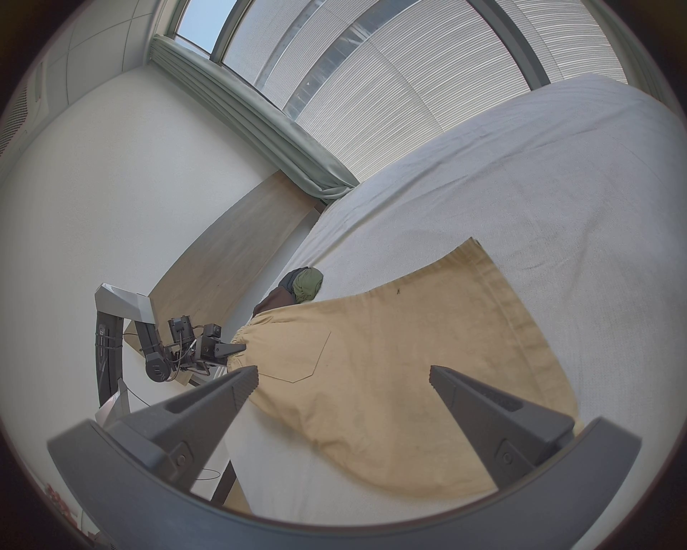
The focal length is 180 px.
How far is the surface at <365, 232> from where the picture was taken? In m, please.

0.547 meters, roughly.

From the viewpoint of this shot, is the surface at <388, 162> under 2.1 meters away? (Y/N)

Y

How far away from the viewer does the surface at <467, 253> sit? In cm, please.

Around 22.4 centimeters.

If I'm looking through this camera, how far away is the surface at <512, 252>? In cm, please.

It's 17.7 centimeters away.

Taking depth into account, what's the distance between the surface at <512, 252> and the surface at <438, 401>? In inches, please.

I'd say 7.6 inches.

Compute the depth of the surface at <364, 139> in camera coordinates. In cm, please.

Approximately 104.6 centimeters.

